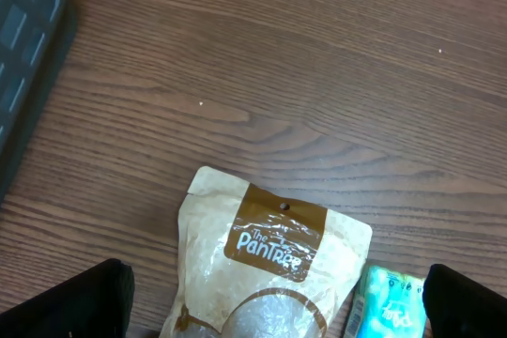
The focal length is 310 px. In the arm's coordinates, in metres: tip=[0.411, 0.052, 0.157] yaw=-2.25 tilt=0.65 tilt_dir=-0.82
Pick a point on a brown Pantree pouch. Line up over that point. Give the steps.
Brown Pantree pouch: pixel (273, 250)
Going straight down, the gripper lands at: (255, 247)
Offset right in the picture ≈ 0.014 m
Offset up in the picture ≈ -0.001 m
Picture right, in the arm's axes = (cos(yaw), sin(yaw)) = (cos(-2.25), sin(-2.25)) = (-0.628, -0.778)
Picture up, in the arm's axes = (-sin(yaw), cos(yaw)) = (0.778, -0.628)
Move = offset right × picture right + offset up × picture up = 0.014 × (-0.628, -0.778) + (-0.001) × (0.778, -0.628) = (-0.010, -0.010) m
Goal = tip + move = (0.411, 0.052) + (-0.010, -0.010) = (0.401, 0.042) m
Length of the move = √((-0.010)² + (-0.010)²) = 0.014 m
Already lined up (within 0.02 m)? 0.014 < 0.02, so yes
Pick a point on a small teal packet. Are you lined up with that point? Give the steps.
Small teal packet: pixel (389, 315)
Going straight down, the gripper lands at: (255, 247)
Offset right in the picture ≈ 0.102 m
Offset up in the picture ≈ -0.050 m
Picture right, in the arm's axes = (cos(yaw), sin(yaw)) = (cos(-2.25), sin(-2.25)) = (-0.628, -0.778)
Picture up, in the arm's axes = (-sin(yaw), cos(yaw)) = (0.778, -0.628)
Move = offset right × picture right + offset up × picture up = 0.102 × (-0.628, -0.778) + (-0.050) × (0.778, -0.628) = (-0.103, -0.048) m
Goal = tip + move = (0.411, 0.052) + (-0.103, -0.048) = (0.308, 0.004) m
Length of the move = √((-0.103)² + (-0.048)²) = 0.114 m
Lined up (within 0.02 m)? 0.114 ≥ 0.02, so no
